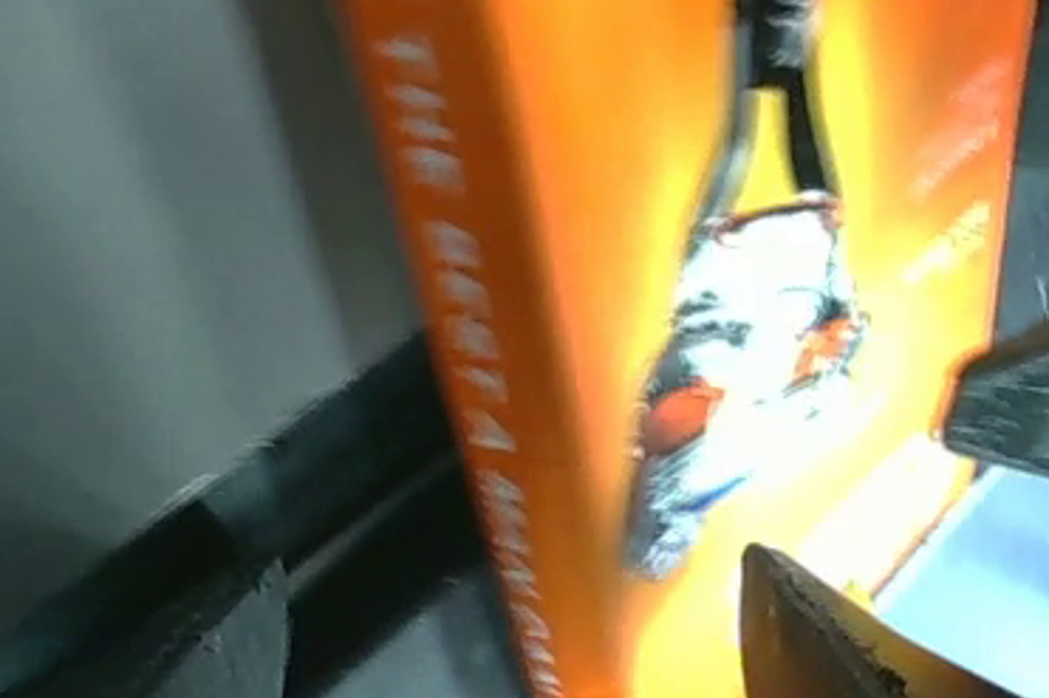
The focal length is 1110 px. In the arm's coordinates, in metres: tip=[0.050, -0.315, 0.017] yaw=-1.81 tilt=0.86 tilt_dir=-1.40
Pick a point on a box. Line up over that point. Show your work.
Box: pixel (696, 349)
Where the gripper would land: (507, 576)
Error right in the image ≈ 0.017 m
Error up in the image ≈ 0.033 m
Image right, in the arm's axes = (cos(yaw), sin(yaw)) = (cos(-1.81), sin(-1.81)) = (-0.237, -0.972)
Image up, in the arm's axes = (-sin(yaw), cos(yaw)) = (0.972, -0.237)
Move = error right × image right + error up × image up = 0.017 × (-0.237, -0.972) + 0.033 × (0.972, -0.237) = (0.028, -0.024) m
New position = tip + move = (0.050, -0.315) + (0.028, -0.024) = (0.078, -0.339) m
Distance to move = √(0.028² + (-0.024)²) = 0.037 m
Lined up before moving (within 0.02 m)? 0.037 ≥ 0.02, so no
